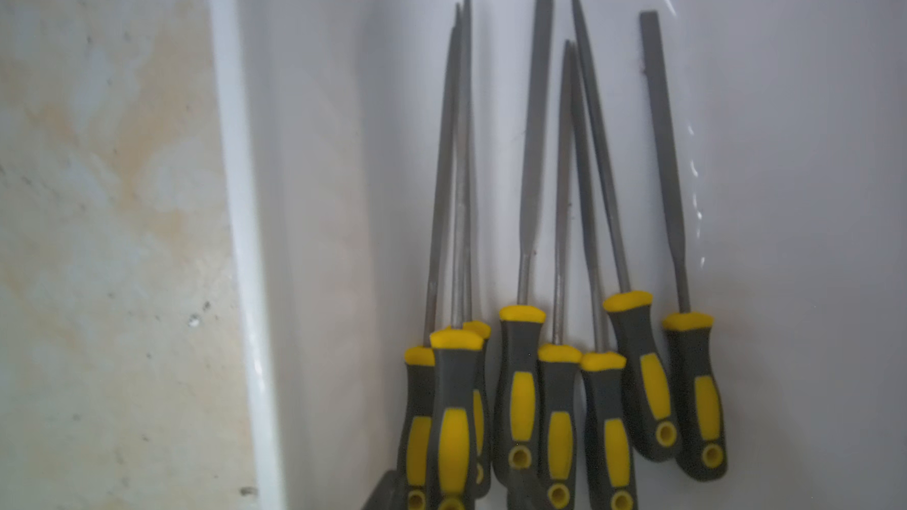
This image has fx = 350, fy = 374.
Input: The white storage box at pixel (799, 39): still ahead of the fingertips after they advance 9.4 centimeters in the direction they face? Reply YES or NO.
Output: NO
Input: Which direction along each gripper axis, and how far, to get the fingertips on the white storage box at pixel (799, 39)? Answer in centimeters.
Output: It's 11.3 centimeters right, 10.2 centimeters up and 7.5 centimeters forward in the gripper's frame.
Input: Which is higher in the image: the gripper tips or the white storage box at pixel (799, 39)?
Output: The white storage box at pixel (799, 39) is higher in the image.
